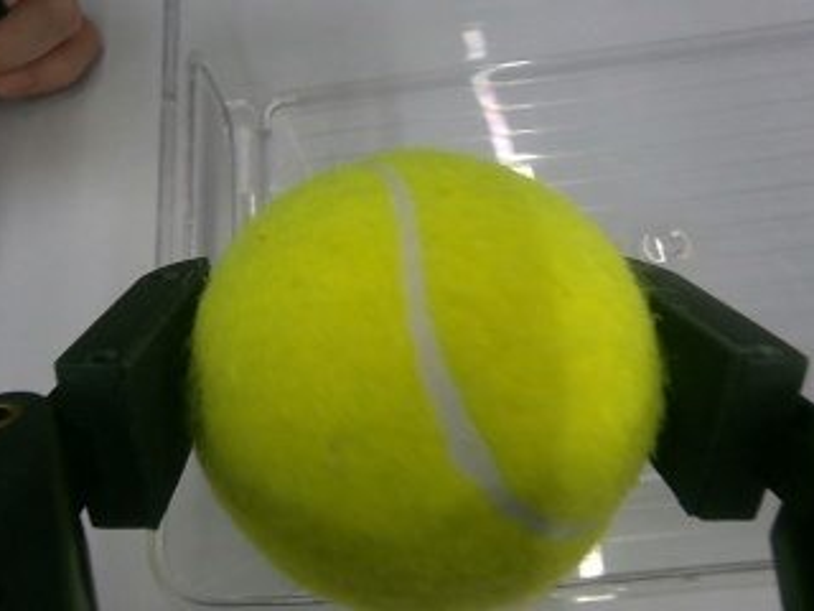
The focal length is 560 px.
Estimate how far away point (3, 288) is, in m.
0.195
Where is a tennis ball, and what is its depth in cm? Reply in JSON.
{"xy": [428, 395], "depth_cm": 6.3}
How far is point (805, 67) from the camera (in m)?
0.189
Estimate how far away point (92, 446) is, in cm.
7.1
